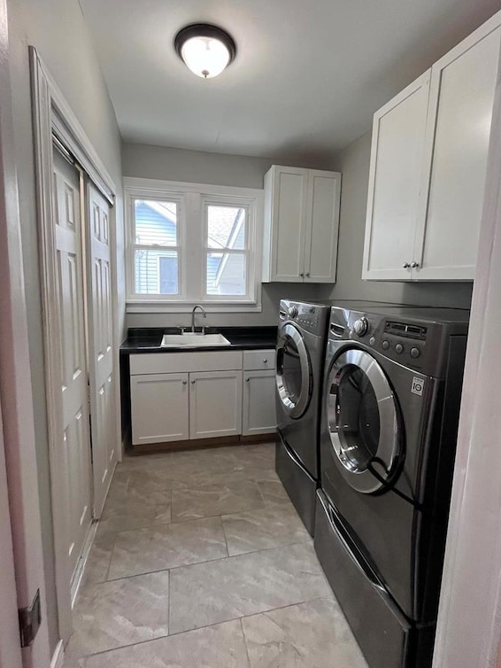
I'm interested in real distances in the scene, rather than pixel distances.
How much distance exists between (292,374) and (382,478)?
1026 mm

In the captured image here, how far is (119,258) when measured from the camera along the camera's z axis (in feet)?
8.00

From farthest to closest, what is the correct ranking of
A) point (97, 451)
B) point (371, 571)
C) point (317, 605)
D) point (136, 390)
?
point (136, 390)
point (97, 451)
point (317, 605)
point (371, 571)

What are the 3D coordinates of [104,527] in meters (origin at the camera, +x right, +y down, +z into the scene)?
(-0.85, 1.12, 1.88)

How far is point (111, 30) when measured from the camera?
4.74ft

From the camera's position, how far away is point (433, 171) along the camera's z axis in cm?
141

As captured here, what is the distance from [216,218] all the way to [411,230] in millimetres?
1979

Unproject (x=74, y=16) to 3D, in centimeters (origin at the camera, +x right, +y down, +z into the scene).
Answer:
(-73, -131, 125)

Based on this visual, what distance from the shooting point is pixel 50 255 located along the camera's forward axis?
106 cm

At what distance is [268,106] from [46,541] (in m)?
2.58

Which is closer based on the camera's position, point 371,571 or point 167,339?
point 371,571

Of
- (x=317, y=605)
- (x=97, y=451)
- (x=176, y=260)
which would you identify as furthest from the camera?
(x=176, y=260)

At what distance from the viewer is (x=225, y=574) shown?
5.28ft

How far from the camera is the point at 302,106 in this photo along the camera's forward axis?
6.84 feet

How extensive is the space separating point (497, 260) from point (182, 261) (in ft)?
8.96

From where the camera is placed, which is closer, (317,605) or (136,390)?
(317,605)

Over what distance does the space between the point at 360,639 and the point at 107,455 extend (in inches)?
67.3

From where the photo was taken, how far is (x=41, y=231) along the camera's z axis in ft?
3.26

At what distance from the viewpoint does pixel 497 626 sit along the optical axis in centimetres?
65

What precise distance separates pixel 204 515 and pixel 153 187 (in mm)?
2626

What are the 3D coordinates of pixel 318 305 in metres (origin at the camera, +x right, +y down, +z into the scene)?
(0.37, -0.16, 1.71)

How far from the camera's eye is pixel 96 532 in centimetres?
184
